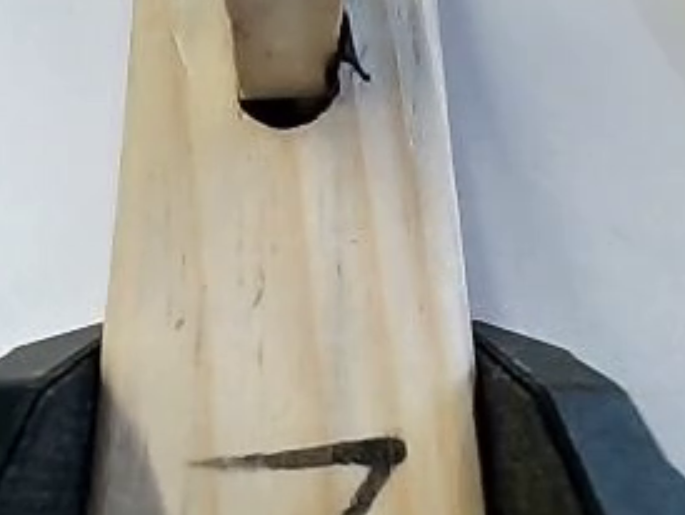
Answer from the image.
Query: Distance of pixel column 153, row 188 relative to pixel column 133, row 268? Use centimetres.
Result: 1.1 centimetres
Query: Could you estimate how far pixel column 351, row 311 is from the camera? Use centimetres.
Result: 8.6 centimetres
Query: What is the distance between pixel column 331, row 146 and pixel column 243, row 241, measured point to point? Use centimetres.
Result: 1.7 centimetres
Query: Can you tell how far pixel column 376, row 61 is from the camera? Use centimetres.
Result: 10.2 centimetres
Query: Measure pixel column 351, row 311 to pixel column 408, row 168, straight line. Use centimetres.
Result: 2.1 centimetres
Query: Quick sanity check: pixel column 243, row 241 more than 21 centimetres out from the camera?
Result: no
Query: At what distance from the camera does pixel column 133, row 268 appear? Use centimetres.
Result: 8.7 centimetres
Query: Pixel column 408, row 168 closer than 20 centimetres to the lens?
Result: yes
